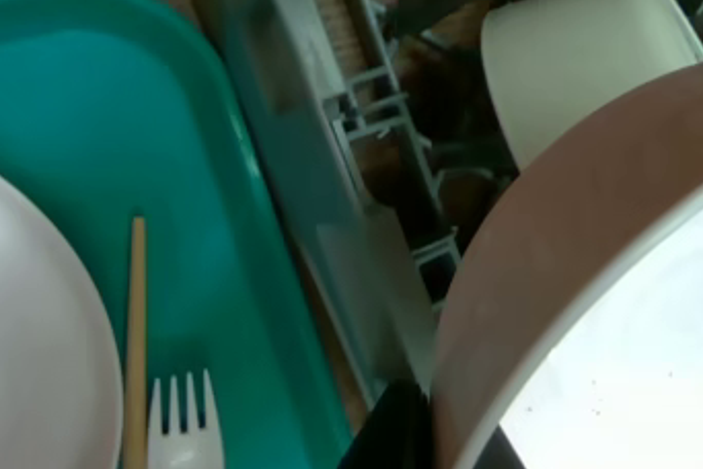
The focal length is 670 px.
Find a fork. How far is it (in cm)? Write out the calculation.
Pixel: (188, 459)
Endpoints: (149, 456), (223, 456)
Size in pixels = 223 - 149 = 74 px
Physical size ≈ 2.4 cm
Distance from the camera = focal length × physical size / size in pixels = 670 × 2.4 / 74 = 21.7 cm
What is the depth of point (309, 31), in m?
0.156
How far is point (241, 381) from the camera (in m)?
0.243
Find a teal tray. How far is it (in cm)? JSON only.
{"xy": [54, 73], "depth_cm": 22.4}
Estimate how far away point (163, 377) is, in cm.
23.3
